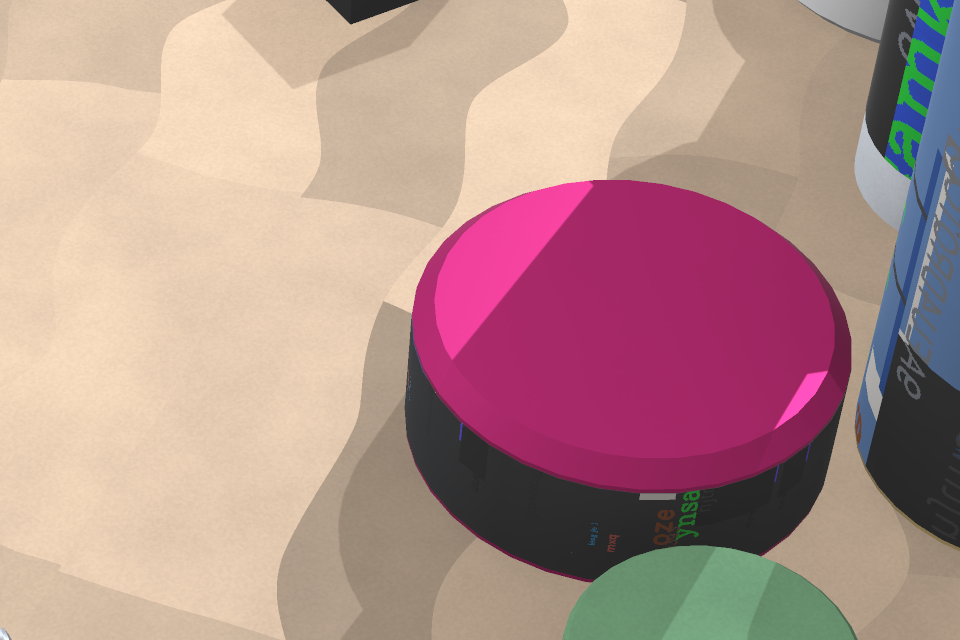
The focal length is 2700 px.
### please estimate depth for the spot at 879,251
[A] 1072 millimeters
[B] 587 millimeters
[B]

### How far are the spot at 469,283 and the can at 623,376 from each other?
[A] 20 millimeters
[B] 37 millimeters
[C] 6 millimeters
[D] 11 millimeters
[B]

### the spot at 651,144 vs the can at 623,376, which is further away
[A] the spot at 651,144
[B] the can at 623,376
[A]

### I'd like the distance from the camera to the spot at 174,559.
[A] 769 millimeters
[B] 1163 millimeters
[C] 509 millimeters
[C]

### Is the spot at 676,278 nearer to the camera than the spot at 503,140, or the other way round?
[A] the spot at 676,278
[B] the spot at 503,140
[A]

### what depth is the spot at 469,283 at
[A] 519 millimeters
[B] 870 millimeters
[A]

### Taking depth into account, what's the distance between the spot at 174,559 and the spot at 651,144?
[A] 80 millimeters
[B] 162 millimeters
[B]

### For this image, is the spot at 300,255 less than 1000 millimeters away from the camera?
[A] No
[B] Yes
[B]

